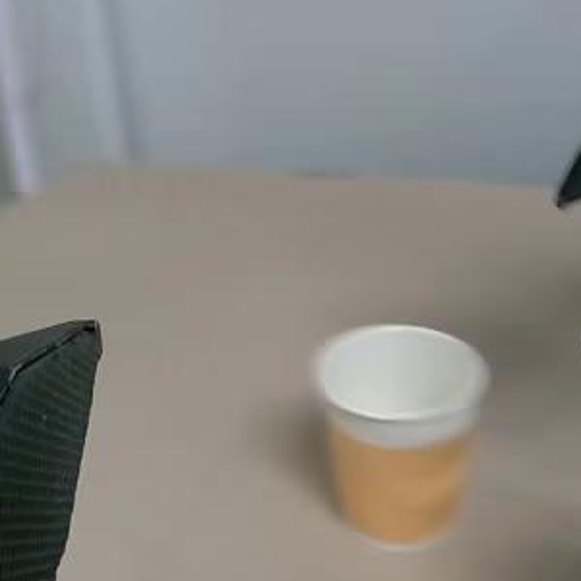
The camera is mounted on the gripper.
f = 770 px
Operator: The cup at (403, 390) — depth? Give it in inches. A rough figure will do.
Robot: 14 inches.
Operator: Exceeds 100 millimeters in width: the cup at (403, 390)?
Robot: No.
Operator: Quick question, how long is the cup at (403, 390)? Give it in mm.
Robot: 97 millimeters.
